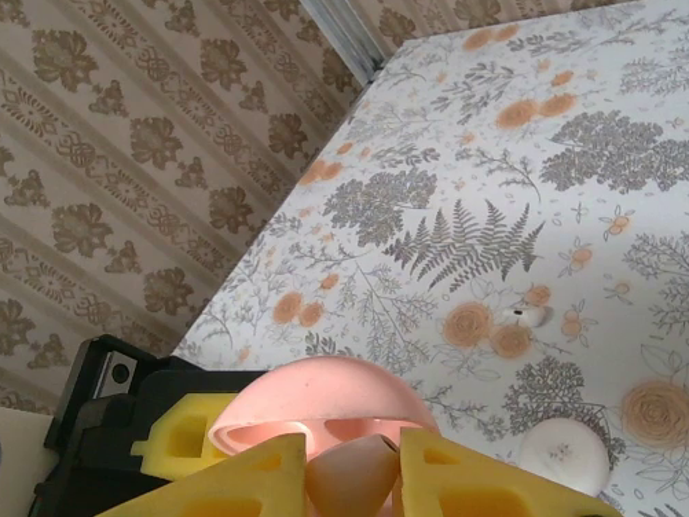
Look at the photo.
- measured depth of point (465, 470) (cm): 7.5
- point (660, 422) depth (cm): 30.1
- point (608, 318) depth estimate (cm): 35.4
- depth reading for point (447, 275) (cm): 46.3
